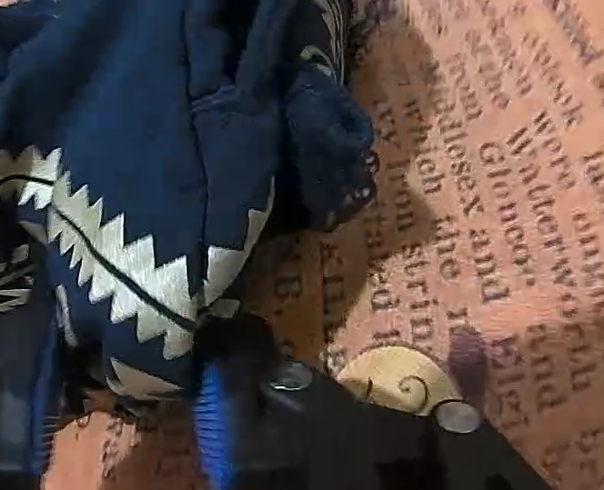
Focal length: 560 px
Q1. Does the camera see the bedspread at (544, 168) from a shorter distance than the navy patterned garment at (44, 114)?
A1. no

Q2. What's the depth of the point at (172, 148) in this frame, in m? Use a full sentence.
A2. Relative to the camera, the point at (172, 148) sits at a depth of 0.093 m.

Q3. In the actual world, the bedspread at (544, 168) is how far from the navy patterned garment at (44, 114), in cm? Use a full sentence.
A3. The distance from the bedspread at (544, 168) to the navy patterned garment at (44, 114) is 11.4 cm.

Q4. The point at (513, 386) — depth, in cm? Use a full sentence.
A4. The camera is separated from the point at (513, 386) by 10.9 cm.

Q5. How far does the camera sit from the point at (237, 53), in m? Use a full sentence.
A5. The camera is separated from the point at (237, 53) by 0.100 m.

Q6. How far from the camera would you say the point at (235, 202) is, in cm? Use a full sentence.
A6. The camera is separated from the point at (235, 202) by 9.3 cm.

